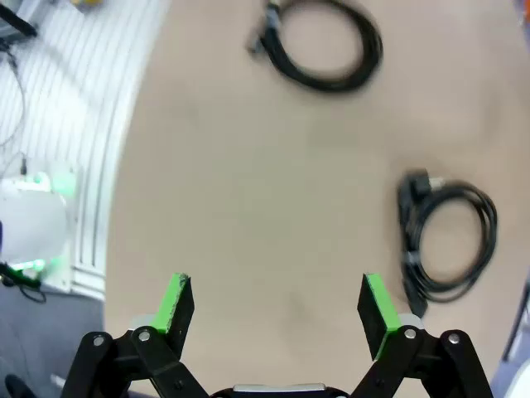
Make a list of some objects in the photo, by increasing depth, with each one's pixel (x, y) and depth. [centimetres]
1. coiled black power cable: [417, 198], 30.0 cm
2. coiled black power cable: [268, 41], 30.4 cm
3. white router box: [39, 208], 39.5 cm

